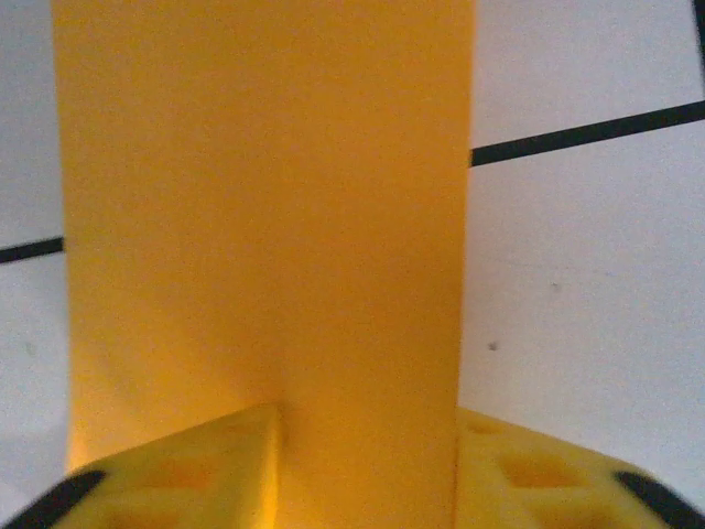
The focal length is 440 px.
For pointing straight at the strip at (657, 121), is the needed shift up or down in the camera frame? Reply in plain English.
Going by the hand-eye camera, the hand must shift toward the strip at (657, 121) up.

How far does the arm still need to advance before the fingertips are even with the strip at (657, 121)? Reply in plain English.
The along-axis distance from the fingertips to the strip at (657, 121) works out to 3.0 centimetres.

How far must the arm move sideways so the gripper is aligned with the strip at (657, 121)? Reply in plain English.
Laterally, the strip at (657, 121) lies away from the gripper tips by 6.5 centimetres right.

